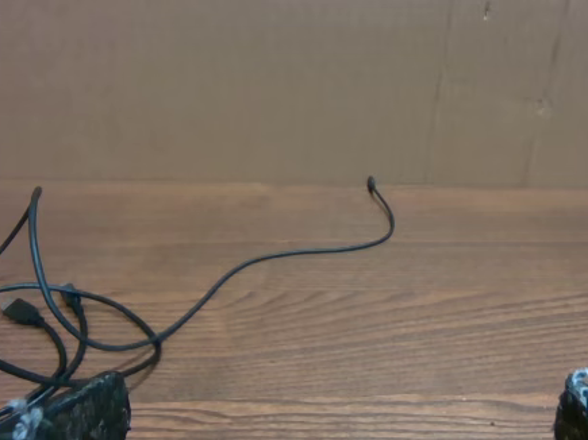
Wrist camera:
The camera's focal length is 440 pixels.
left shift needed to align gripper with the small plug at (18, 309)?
Yes
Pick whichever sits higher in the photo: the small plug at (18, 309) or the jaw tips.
The small plug at (18, 309)
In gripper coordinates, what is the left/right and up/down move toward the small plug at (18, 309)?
Left by 10.6 in, then down by 5.2 in
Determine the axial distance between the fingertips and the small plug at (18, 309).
8.8 in
